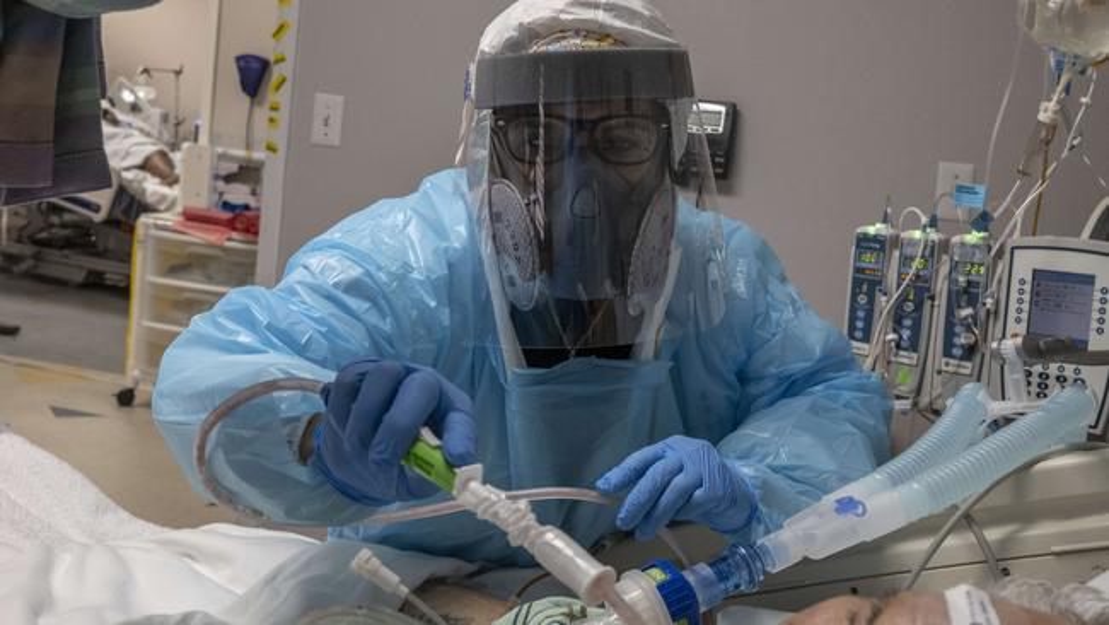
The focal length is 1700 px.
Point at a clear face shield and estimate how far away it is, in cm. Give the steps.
Pixel: (594, 202)
Edges: (574, 52), (611, 356)
Apparent size = sqrt((611 - 574)^2 + (356 - 52)^2) = 306 px
Actual size ≈ 25.9 cm
Depth = focal length * actual size / apparent size = 1700 * 25.9 / 306 = 143.9 cm
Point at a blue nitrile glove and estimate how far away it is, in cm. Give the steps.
Pixel: (388, 429)
Edges: (311, 461), (466, 397)
Apparent size = sqrt((466 - 311)^2 + (461 - 397)^2) = 168 px
Actual size ≈ 11.6 cm
Depth = focal length * actual size / apparent size = 1700 * 11.6 / 168 = 117.4 cm
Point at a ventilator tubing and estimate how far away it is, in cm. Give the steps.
Pixel: (927, 487)
Edges: (763, 559), (1094, 408)
Apparent size = sqrt((1094 - 763)^2 + (559 - 408)^2) = 364 px
Actual size ≈ 26.0 cm
Depth = focal length * actual size / apparent size = 1700 * 26.0 / 364 = 121.4 cm
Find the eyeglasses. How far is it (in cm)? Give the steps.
Pixel: (567, 134)
Edges: (497, 130), (661, 139)
Apparent size = sqrt((661 - 497)^2 + (139 - 130)^2) = 164 px
Actual size ≈ 13.8 cm
Depth = focal length * actual size / apparent size = 1700 * 13.8 / 164 = 143.0 cm
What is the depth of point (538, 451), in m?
1.47
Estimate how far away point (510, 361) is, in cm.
145.0
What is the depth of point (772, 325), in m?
1.61
